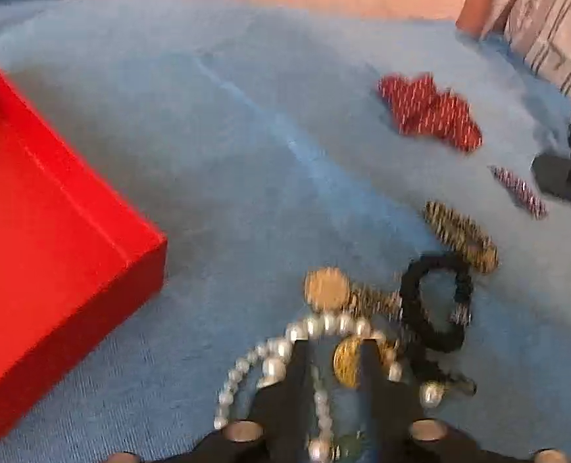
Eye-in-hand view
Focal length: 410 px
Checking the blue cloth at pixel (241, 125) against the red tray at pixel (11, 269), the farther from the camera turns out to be the blue cloth.
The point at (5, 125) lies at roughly 20 cm from the camera.
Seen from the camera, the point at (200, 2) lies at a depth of 40 cm.
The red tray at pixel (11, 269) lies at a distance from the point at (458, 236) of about 25 cm.
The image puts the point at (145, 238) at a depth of 16 cm.
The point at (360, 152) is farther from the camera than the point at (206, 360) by 12 cm.
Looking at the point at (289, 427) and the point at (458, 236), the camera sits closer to the point at (289, 427).
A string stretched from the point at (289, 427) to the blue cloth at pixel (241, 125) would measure 22 cm.
